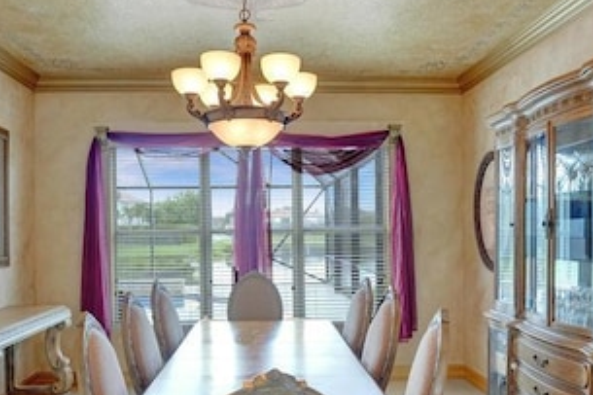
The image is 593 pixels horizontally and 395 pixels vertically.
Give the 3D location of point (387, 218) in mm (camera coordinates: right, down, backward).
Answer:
(820, 209, -5168)

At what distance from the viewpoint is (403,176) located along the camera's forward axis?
505cm

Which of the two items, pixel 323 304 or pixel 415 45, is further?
pixel 323 304

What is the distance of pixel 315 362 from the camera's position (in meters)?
2.57

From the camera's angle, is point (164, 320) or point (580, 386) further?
point (164, 320)

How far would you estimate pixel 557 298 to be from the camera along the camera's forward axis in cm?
293

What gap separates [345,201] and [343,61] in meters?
1.28

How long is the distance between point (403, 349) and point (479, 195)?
1.51m

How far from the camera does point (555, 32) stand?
12.2 ft

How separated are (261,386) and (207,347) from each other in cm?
172

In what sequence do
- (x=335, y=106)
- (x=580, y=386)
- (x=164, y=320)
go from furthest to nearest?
1. (x=335, y=106)
2. (x=164, y=320)
3. (x=580, y=386)

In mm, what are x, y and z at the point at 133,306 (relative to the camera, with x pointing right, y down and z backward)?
(-812, 544, -2733)

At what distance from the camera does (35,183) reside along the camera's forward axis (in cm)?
482

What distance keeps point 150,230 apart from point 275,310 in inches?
66.5

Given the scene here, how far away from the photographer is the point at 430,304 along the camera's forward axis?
5071 mm

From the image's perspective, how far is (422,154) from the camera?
514 centimetres

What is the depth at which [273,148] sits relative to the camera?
16.6ft

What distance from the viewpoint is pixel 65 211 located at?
4.85 m

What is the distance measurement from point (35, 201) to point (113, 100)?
1.11m

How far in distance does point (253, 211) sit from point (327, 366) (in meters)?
2.61

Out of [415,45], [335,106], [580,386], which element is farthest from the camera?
[335,106]

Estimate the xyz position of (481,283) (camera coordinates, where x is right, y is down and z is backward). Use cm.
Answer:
(154, 73, -477)

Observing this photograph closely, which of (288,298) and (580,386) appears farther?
(288,298)
